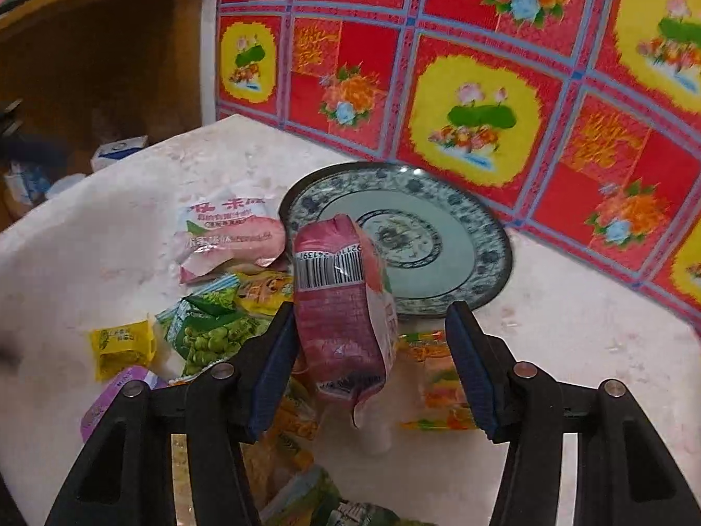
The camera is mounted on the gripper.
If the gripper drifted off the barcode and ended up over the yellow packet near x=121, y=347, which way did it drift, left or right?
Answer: left
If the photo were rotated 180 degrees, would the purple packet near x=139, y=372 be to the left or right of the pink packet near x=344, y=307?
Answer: right
